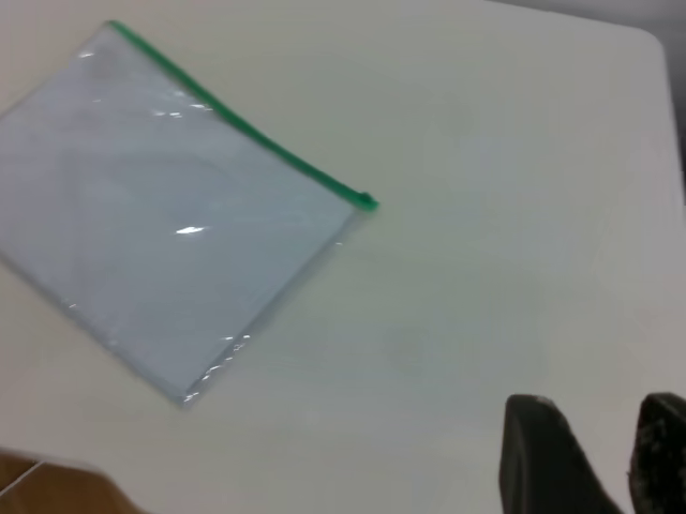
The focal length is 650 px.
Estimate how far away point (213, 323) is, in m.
0.496
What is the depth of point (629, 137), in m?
0.620
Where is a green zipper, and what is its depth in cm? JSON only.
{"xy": [236, 118], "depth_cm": 59.7}
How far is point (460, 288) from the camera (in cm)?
52.6
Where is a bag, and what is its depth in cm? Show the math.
Pixel: (172, 214)
Edges: (63, 309), (229, 113)
Size in pixels = √((229 - 63)² + (309 - 113)²) = 257 px
Real size ≈ 22.7 cm
Distance = focal length · real size / size in pixels = 650 · 22.7 / 257 = 57.4 cm
